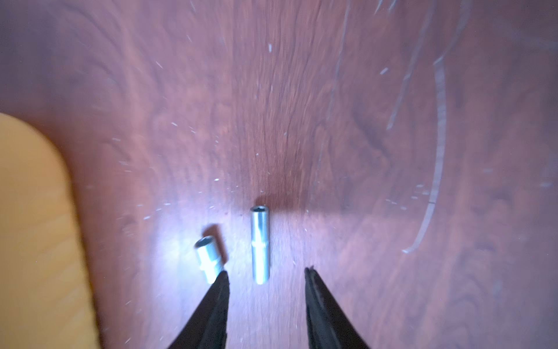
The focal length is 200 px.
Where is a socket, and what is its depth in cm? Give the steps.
Pixel: (260, 245)
Edge pixels: (259, 205), (261, 284)
Apparent span = √((261 - 259)² + (284 - 205)²) = 79 px
Actual span ≈ 5.2 cm
Distance = focal length × actual span / apparent span = 200 × 5.2 / 79 = 13.2 cm
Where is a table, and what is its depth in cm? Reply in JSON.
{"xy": [362, 151], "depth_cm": 12.1}
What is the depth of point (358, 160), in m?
0.122
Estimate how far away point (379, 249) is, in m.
0.132
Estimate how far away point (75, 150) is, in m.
0.124
